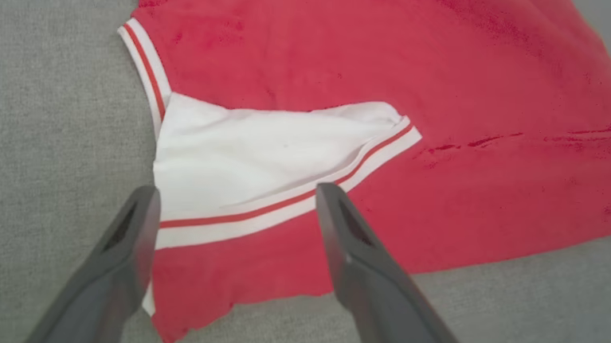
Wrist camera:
Query: Let me check the distance from pixel x=240, y=280 to pixel x=370, y=1. Measure in cm.
Result: 23.1 cm
Query: Of pixel x=370, y=1 and pixel x=290, y=278, which one is farther from the camera?
Result: pixel x=370, y=1
Query: What's the range from the camera to pixel x=423, y=145? Measure in cm.
Result: 27.0 cm
Query: What distance separates pixel x=290, y=278 from pixel x=312, y=68? Measure in cm.
Result: 13.4 cm
Query: From this vantage point, how far off is pixel x=240, y=280? Measure in cm.
Result: 19.3 cm
